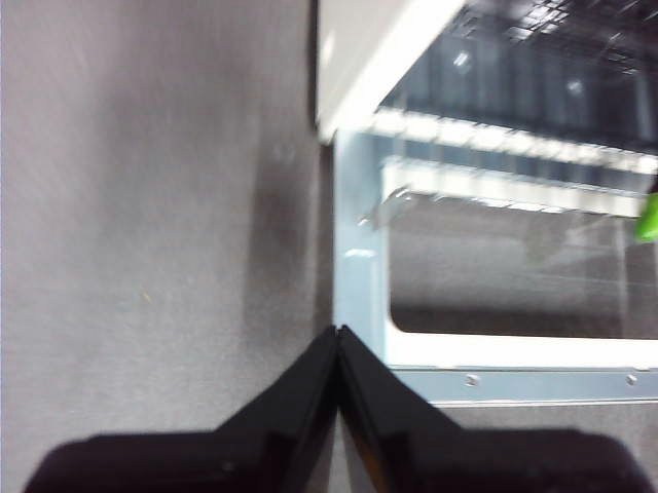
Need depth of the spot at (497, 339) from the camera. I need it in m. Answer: The depth is 0.249 m.
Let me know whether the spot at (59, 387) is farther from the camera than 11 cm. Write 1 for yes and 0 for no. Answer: 1
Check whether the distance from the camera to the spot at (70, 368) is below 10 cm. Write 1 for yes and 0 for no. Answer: 0
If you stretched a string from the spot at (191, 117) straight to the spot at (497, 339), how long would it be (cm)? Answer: 22.7 cm or so.
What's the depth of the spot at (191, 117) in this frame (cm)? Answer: Estimated at 29.9 cm.
